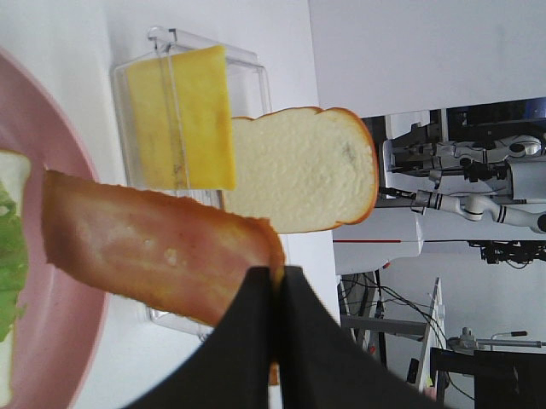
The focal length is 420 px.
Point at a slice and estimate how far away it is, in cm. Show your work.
Pixel: (305, 161)
Endpoints: (300, 108), (300, 232)
Span in the image = 232 - 108 = 124 px
Physical span ≈ 10.0 cm
Depth = focal length × physical span / span in the image = 420 × 10.0 / 124 = 33.9 cm
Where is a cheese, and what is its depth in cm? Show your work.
Pixel: (179, 95)
Endpoints: (175, 54), (187, 187)
Span in the image = √((187 - 175)² + (187 - 54)²) = 134 px
Physical span ≈ 7.8 cm
Depth = focal length × physical span / span in the image = 420 × 7.8 / 134 = 24.4 cm
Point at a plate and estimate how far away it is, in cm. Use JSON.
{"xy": [57, 331], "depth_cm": 20.6}
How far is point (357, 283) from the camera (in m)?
3.115
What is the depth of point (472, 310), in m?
3.145
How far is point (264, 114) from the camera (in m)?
0.344
